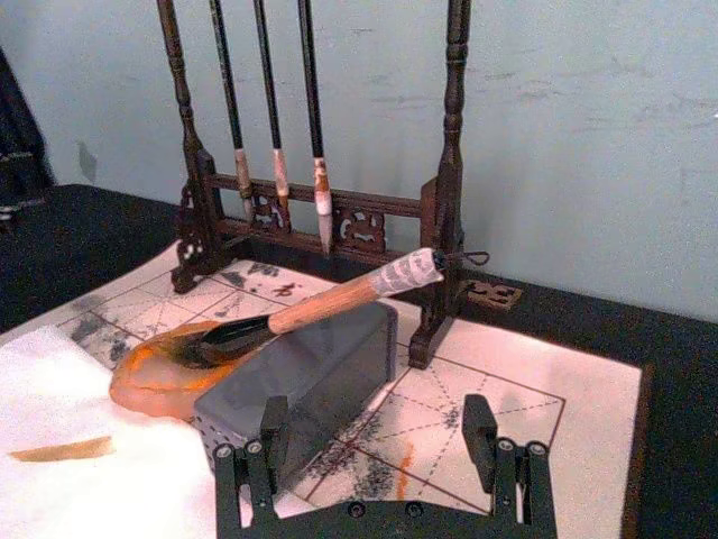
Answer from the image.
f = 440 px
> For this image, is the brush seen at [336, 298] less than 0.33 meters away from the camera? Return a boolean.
True
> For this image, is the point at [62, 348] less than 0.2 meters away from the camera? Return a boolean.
False
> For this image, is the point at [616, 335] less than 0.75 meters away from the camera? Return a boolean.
True
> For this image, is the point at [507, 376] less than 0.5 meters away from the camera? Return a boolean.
True
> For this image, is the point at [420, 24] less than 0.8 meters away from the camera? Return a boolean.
True
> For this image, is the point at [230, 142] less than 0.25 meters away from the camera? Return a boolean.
False
